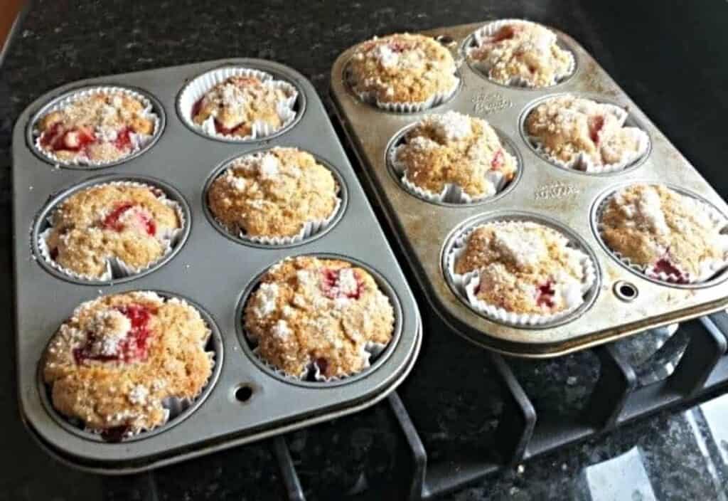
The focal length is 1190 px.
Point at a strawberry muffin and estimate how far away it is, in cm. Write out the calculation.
Location: (126, 362)
Edges: (51, 389), (210, 331)
Apparent span = √((210 − 51)² + (389 − 331)²) = 169 px
Actual span ≈ 6.7 cm
Depth = focal length × actual span ÷ apparent span = 1190 × 6.7 ÷ 169 = 47.2 cm
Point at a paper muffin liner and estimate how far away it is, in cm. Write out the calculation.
Location: (167, 403)
Edges: (98, 435), (215, 354)
Apparent span = √((215 − 98)² + (435 − 354)²) = 142 px
Actual span ≈ 5.5 cm
Depth = focal length × actual span ÷ apparent span = 1190 × 5.5 ÷ 142 = 46.1 cm
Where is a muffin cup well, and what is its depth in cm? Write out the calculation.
Location: (169, 403)
Edges: (70, 432), (222, 349)
Apparent span = √((222 − 70)² + (432 − 349)²) = 173 px
Actual span ≈ 6.8 cm
Depth = focal length × actual span ÷ apparent span = 1190 × 6.8 ÷ 173 = 46.8 cm
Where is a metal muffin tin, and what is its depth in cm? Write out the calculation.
Location: (199, 282)
Edges: (15, 143), (362, 408)
Apparent span = √((362 − 15)² + (408 − 143)²) = 437 px
Actual span ≈ 18.4 cm
Depth = focal length × actual span ÷ apparent span = 1190 × 18.4 ÷ 437 = 50.1 cm
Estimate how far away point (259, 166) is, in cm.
54.5
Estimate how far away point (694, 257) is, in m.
0.523
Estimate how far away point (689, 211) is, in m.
0.541
